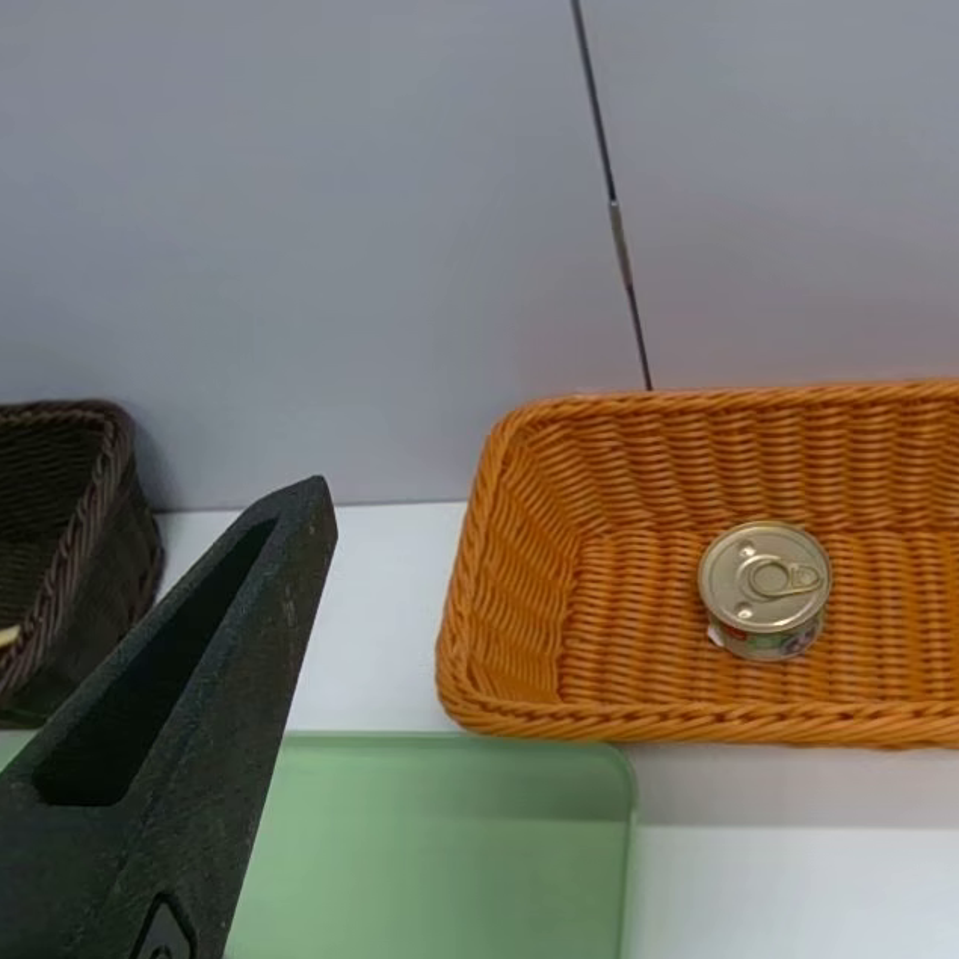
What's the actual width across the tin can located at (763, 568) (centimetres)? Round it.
6
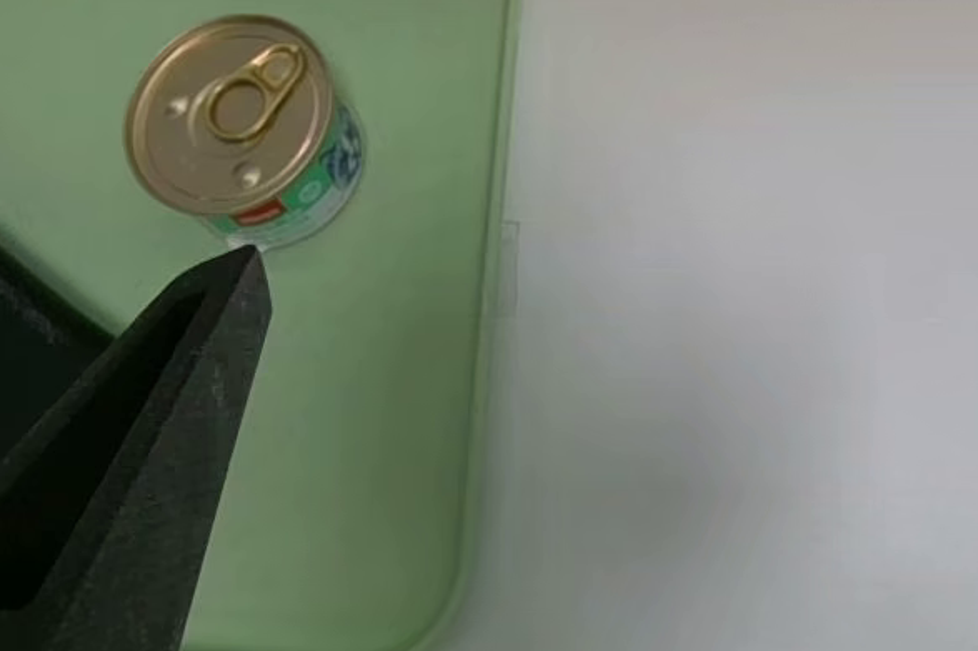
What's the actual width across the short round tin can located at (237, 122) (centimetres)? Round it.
6
